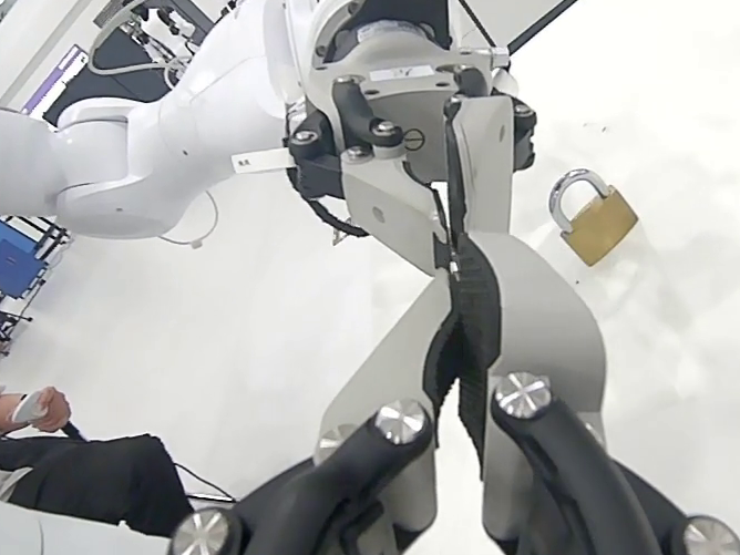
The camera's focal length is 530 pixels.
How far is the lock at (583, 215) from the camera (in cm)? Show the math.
Physical size ≈ 4.2 cm
Opposite edges: (562, 236), (613, 187)
Size in the image = √((613 - 562)² + (236 - 187)²) = 71 px
Distance from the camera = focal length × physical size / size in the image = 530 × 4.2 / 71 = 31.4 cm
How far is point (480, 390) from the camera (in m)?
0.111
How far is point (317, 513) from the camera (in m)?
0.070
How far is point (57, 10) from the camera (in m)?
5.068
